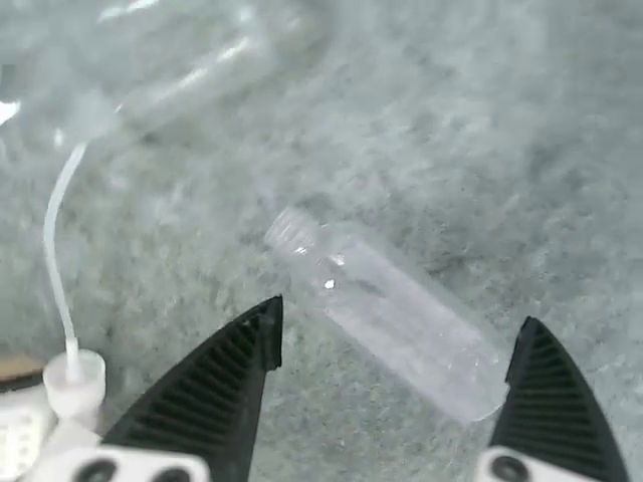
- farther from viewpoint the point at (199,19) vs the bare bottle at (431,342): bare bottle at (431,342)
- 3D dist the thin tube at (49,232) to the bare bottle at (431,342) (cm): 17
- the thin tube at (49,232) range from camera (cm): 18
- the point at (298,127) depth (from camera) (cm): 18
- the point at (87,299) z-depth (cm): 19
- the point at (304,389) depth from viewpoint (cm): 22
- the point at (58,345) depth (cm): 20
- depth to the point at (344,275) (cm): 20
